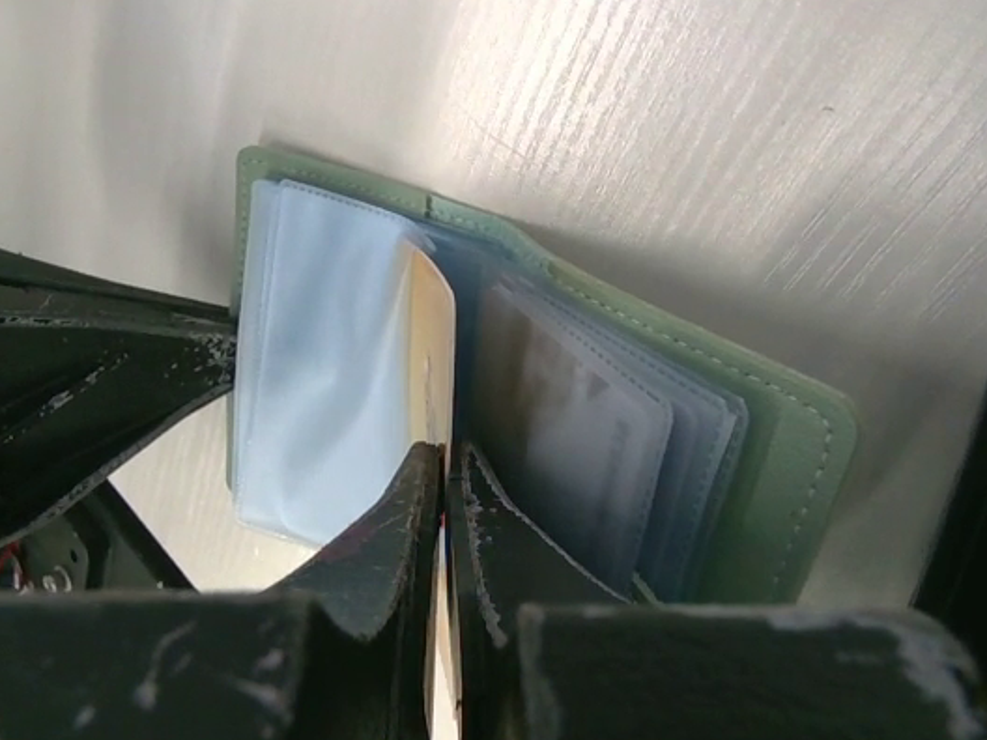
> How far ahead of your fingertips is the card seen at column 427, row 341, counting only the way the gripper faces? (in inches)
0.8 inches
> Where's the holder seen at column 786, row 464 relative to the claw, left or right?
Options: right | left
right
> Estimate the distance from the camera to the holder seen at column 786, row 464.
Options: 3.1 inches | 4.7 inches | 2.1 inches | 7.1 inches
4.7 inches
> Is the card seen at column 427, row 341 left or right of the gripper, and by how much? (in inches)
0.2 inches left
